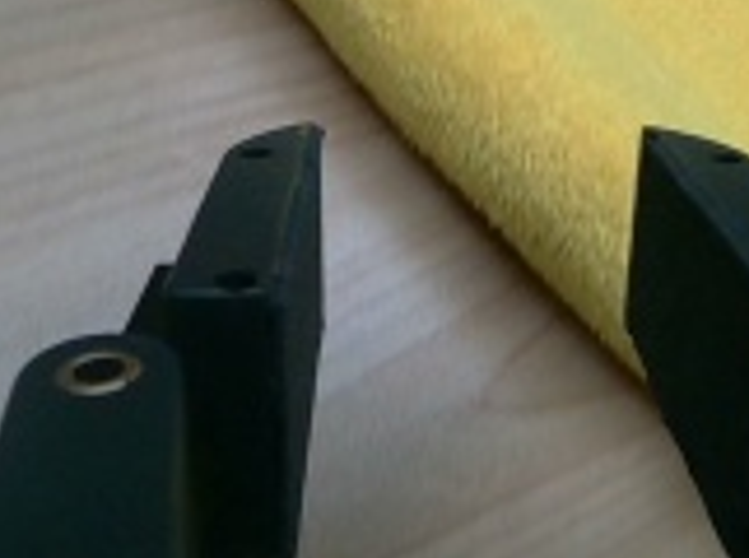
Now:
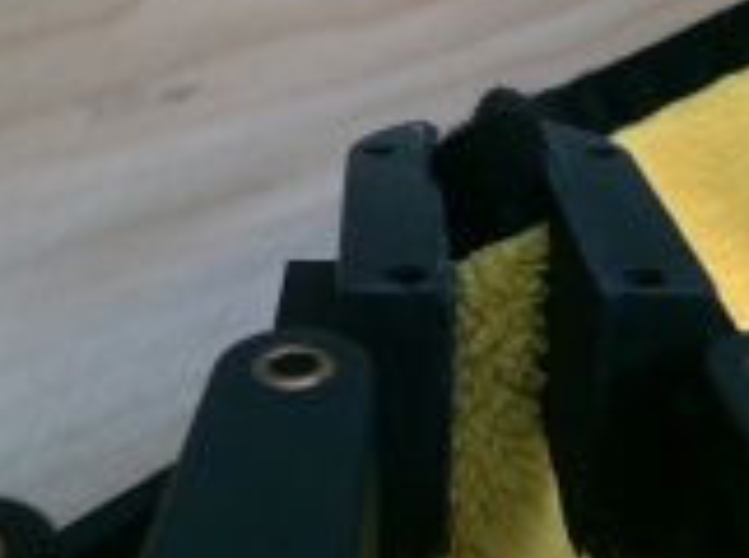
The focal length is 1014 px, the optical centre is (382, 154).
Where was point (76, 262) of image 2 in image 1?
[137, 5]
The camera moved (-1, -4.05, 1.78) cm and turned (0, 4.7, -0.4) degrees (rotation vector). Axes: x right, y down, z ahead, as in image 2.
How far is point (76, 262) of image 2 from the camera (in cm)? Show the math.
In image 1: (137, 5)
Lens distortion: small
Without the rotation = (137, 5) rotated by (0, -4.7, 0.4) degrees = (48, -1)
Parallax in y = -1 - 262 = -263 px
Pixels from centre = -1 - 154 = -155 px
Depth = (focal length · move down - pixels from centre · move ahead) / parallax = (1014 · (-4.05) - (-155) · 1.78) / (-263) = (-4106.7 - (-275.9)) / (-263) = -3830.8 / (-263) = 14.6 cm
